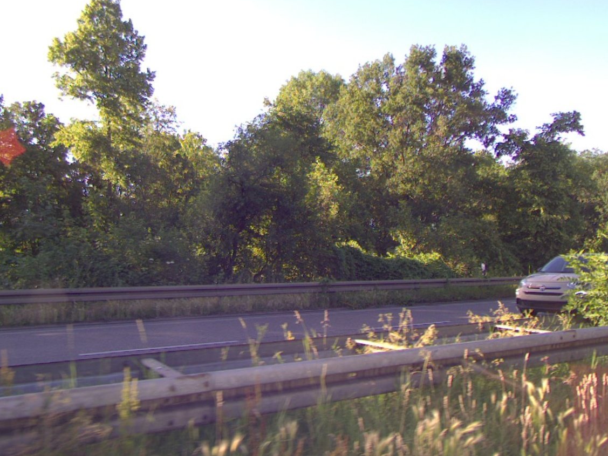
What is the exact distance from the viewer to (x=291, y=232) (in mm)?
21094

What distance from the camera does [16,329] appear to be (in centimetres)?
1002

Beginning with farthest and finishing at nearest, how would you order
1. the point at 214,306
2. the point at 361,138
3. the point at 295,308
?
the point at 361,138 → the point at 295,308 → the point at 214,306

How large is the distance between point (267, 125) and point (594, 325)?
12709 mm

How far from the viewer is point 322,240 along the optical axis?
21707mm

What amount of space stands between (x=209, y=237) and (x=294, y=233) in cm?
330

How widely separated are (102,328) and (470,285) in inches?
585

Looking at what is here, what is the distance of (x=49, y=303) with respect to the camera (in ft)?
38.2

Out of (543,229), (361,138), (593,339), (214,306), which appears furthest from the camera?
(361,138)

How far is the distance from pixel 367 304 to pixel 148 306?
6.86 meters

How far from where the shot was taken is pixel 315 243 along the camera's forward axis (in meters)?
21.4

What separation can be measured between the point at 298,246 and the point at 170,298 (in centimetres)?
901

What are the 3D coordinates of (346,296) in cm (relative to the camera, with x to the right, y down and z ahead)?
(128, 206, 1690)

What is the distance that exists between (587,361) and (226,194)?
14260 millimetres

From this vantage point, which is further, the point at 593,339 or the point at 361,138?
the point at 361,138

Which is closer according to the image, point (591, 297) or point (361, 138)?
point (591, 297)

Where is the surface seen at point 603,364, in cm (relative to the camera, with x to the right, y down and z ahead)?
(280, 125, 546)

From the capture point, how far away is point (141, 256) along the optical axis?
641 inches

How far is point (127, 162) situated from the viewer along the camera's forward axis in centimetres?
3393

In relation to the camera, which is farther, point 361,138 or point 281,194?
point 361,138

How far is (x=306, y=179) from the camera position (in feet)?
65.5

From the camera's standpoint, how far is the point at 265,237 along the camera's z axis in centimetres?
1866

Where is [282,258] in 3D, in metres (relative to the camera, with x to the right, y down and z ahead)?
(-1.02, 1.33, 23.93)
